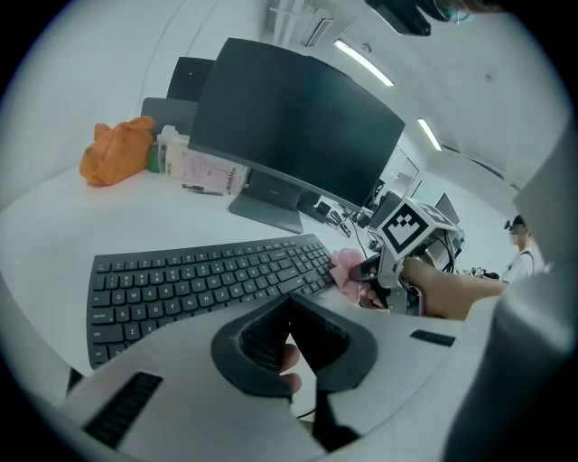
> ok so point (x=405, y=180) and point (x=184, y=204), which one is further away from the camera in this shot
point (x=405, y=180)
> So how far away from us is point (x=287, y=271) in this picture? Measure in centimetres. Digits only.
22.2
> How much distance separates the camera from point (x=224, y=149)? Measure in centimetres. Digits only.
29.5
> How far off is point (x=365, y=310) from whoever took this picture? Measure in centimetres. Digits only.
7.1
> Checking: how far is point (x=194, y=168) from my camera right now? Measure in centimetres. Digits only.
35.4
